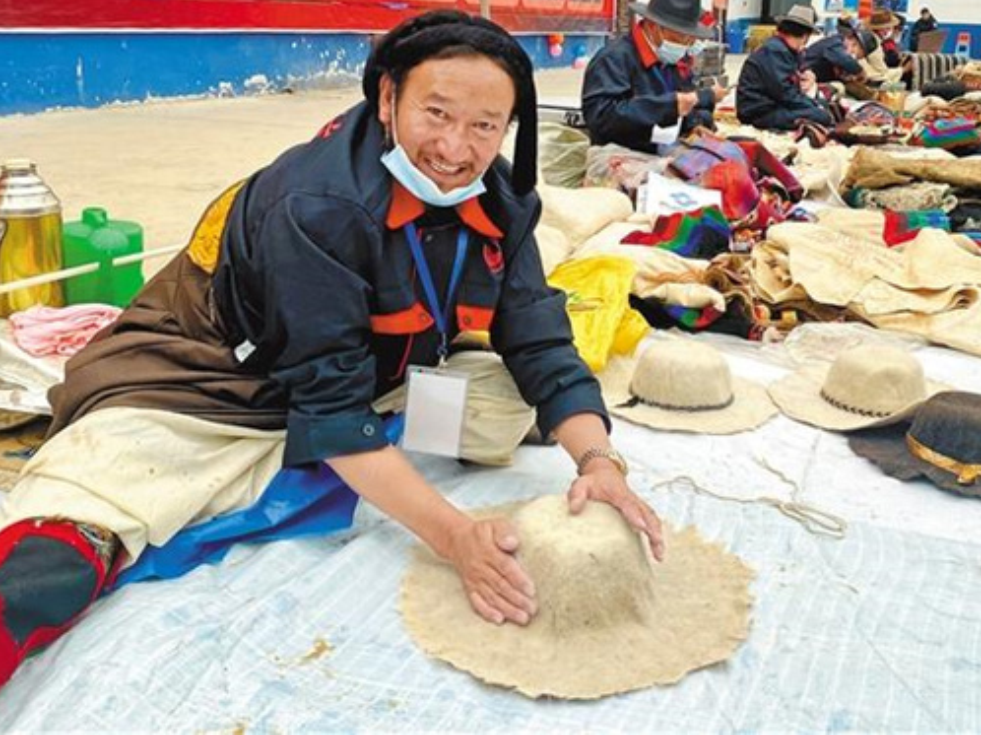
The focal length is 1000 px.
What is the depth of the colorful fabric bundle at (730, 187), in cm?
422.7
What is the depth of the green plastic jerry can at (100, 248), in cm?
281.8
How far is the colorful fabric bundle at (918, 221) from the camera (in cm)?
391.6
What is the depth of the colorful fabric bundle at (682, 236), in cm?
363.1
